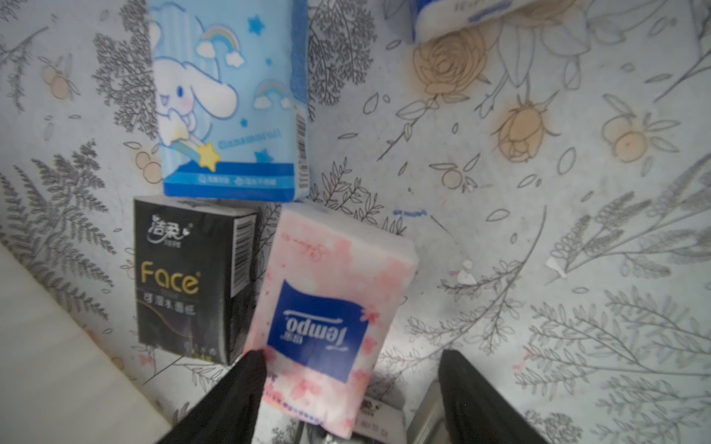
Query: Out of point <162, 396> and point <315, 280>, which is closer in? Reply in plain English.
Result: Of point <162, 396> and point <315, 280>, nearest the camera position is point <315, 280>.
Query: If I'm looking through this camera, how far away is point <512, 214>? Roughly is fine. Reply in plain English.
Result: Relative to the camera, point <512, 214> sits at a depth of 10 centimetres.
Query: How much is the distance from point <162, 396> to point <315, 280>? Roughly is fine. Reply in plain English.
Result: The real-world distance between point <162, 396> and point <315, 280> is approximately 13 centimetres.
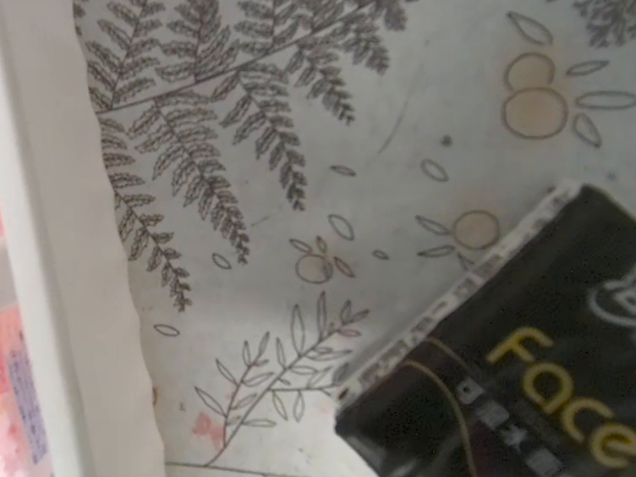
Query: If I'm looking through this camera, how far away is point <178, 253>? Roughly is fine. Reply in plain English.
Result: Relative to the camera, point <178, 253> sits at a depth of 14 centimetres.
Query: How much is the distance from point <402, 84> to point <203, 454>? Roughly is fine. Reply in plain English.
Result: The real-world distance between point <402, 84> and point <203, 454> is approximately 10 centimetres.
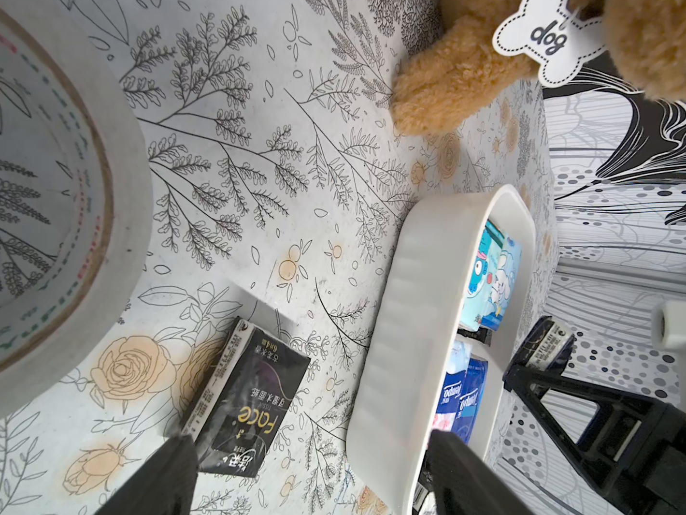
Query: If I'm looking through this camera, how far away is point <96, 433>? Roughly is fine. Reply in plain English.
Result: Relative to the camera, point <96, 433> sits at a depth of 12 centimetres.
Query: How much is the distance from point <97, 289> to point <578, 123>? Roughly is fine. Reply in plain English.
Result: The real-world distance between point <97, 289> and point <578, 123> is approximately 65 centimetres.
